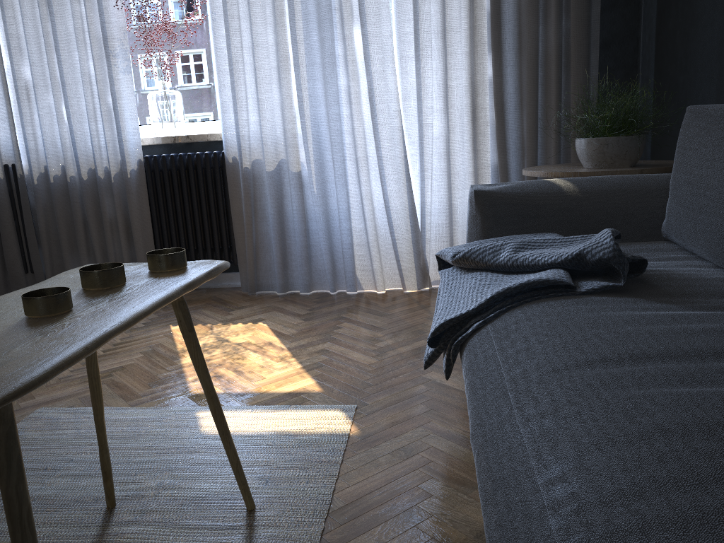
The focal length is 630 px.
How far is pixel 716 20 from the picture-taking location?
2.22 metres

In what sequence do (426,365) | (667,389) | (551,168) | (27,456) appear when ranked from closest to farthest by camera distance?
(667,389) → (426,365) → (27,456) → (551,168)

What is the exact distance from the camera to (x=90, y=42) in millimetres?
3060

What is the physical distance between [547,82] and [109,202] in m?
2.27

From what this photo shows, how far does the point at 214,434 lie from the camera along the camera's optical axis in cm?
170

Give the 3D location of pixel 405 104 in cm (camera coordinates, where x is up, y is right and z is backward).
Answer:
(85, 21, -302)

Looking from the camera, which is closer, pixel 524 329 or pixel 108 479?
pixel 524 329

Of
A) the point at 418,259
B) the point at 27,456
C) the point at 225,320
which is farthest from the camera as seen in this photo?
the point at 418,259

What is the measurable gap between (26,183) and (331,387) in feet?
7.61

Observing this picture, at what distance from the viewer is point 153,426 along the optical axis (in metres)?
1.78

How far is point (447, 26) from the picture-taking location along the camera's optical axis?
9.48 ft

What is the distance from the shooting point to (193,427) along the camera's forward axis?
5.75ft

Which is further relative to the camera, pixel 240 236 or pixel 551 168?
pixel 240 236

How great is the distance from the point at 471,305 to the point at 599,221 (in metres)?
0.70

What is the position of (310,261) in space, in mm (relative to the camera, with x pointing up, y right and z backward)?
(100, -267, -3219)

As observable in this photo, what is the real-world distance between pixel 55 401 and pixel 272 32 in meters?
1.96

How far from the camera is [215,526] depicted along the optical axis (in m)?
1.29

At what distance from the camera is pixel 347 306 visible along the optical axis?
2.94m

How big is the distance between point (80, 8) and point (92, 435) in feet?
7.52

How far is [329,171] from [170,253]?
6.53 ft

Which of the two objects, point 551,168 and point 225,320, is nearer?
point 551,168

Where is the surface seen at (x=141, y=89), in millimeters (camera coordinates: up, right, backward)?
(1083, -1246, -3535)

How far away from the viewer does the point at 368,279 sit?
319cm
